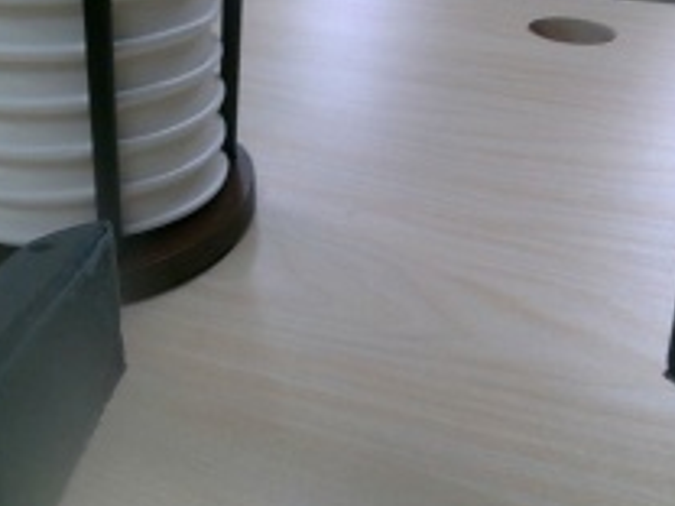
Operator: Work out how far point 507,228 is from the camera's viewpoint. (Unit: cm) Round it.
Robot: That's 23 cm.
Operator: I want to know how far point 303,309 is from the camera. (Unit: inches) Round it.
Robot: It's about 8 in away.
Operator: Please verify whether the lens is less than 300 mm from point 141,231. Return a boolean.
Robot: true
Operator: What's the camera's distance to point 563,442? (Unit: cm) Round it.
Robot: It's about 16 cm away.
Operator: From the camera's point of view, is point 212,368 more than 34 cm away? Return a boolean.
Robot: false
